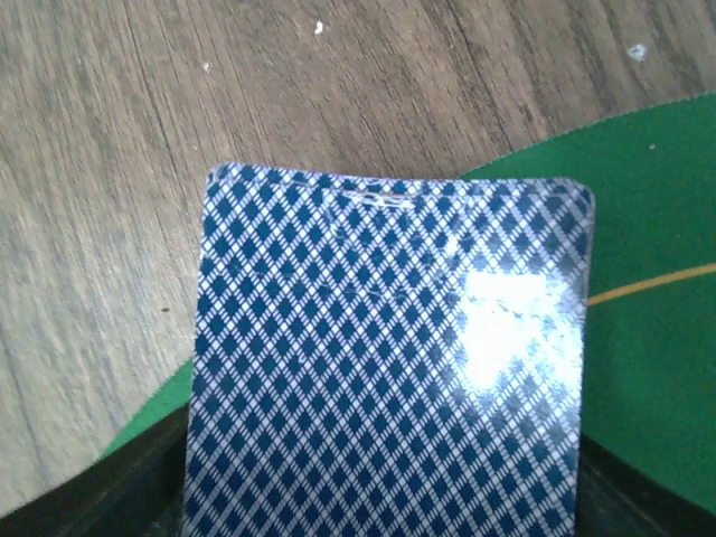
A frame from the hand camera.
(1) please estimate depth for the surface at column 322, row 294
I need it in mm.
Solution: 69 millimeters
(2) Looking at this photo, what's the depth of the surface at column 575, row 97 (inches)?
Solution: 3.9 inches
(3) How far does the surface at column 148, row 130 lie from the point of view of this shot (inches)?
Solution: 4.3 inches
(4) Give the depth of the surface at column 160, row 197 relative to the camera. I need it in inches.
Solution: 4.3 inches
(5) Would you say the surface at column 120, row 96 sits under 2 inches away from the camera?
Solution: no
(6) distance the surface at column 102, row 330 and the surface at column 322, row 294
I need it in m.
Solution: 0.074 meters
